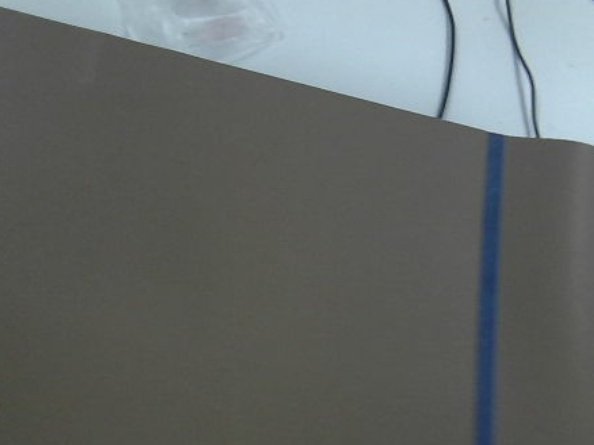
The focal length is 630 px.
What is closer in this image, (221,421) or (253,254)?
(221,421)

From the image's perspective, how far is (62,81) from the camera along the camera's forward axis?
365mm

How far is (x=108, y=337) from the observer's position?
1.019ft

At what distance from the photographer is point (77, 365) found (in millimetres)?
305

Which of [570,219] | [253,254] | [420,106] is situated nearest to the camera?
[253,254]

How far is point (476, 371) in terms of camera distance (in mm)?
316

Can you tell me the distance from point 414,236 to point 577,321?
0.343 feet

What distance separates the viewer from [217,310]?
0.318 metres

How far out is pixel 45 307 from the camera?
1.031 ft

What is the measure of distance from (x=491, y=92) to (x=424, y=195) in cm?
16.4

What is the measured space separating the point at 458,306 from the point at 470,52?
240 millimetres

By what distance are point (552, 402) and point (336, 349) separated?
0.118m

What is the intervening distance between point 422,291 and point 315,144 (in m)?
0.103

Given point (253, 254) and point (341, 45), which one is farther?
point (341, 45)

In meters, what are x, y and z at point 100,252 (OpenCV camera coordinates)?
(-0.099, 0.015, 0.326)

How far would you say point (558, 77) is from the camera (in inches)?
19.07

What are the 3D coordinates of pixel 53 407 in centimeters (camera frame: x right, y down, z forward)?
(-11.4, 8.7, 29.7)

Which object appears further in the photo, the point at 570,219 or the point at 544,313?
the point at 570,219

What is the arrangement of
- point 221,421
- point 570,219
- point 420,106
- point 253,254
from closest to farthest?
point 221,421 → point 253,254 → point 570,219 → point 420,106

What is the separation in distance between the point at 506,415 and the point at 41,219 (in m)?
0.258

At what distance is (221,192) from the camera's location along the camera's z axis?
0.345 meters

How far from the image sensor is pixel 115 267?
0.324m

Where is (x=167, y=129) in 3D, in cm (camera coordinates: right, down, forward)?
(-7.1, -5.1, 35.8)
